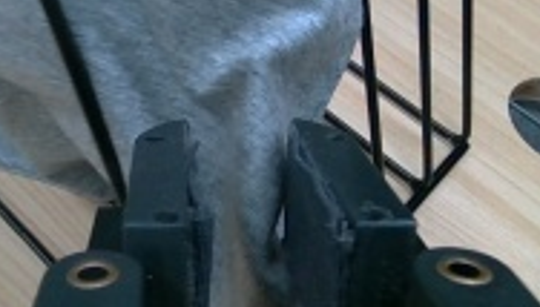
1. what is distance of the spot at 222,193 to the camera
11.0 centimeters
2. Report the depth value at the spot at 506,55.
31.2 centimeters
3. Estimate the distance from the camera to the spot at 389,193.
8.4 centimeters
